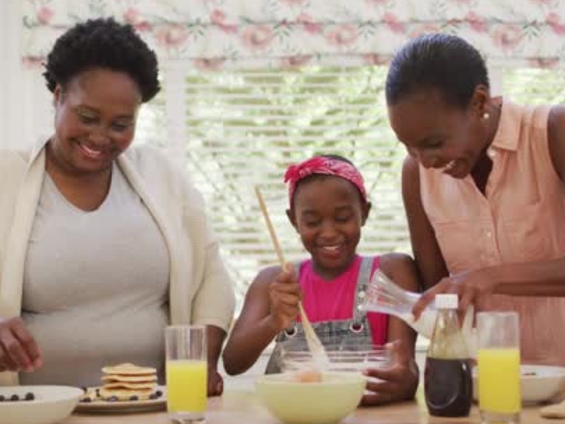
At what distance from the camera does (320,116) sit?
14.2ft

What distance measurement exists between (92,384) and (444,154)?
0.84 metres

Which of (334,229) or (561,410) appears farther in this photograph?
(334,229)

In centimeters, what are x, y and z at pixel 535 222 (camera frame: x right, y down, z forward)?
(50, 2, 200)

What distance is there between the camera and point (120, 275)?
2080 millimetres

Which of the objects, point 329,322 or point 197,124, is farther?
point 197,124

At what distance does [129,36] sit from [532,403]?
1.12m

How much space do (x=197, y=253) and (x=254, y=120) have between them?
214cm

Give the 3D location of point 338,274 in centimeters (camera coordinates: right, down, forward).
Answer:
(12, 14, 224)

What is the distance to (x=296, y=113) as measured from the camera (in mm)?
4330

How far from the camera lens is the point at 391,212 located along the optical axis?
4.31 metres

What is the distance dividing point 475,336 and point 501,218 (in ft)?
1.45

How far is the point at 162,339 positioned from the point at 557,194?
0.85m

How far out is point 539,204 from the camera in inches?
78.2

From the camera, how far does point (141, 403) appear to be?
169cm

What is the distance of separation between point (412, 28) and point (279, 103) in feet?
2.10

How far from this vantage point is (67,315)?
2045 millimetres

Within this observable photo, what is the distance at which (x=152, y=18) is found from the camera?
13.5ft

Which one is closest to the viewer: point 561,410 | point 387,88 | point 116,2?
point 561,410

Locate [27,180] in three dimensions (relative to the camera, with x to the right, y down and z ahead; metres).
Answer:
(-0.52, -0.06, 2.09)

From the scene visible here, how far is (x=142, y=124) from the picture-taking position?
432 cm

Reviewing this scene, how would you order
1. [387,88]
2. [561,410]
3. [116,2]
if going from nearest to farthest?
[561,410], [387,88], [116,2]

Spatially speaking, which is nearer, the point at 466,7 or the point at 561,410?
the point at 561,410
